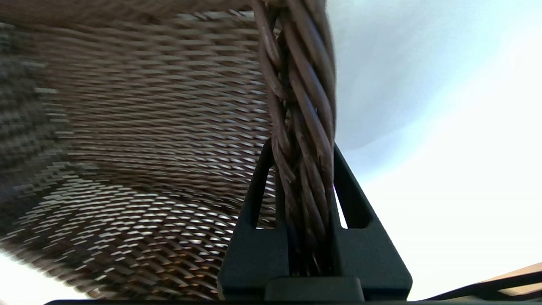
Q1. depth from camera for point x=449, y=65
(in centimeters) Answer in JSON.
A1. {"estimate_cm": 18.9}

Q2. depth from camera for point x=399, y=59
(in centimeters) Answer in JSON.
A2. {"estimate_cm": 19.5}

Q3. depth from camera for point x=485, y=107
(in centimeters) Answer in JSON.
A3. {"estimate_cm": 19.7}

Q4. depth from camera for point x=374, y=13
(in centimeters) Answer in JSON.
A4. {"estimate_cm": 18.5}

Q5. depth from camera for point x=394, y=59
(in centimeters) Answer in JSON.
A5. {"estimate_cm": 19.6}

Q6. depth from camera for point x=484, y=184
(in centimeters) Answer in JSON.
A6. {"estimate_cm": 22.6}

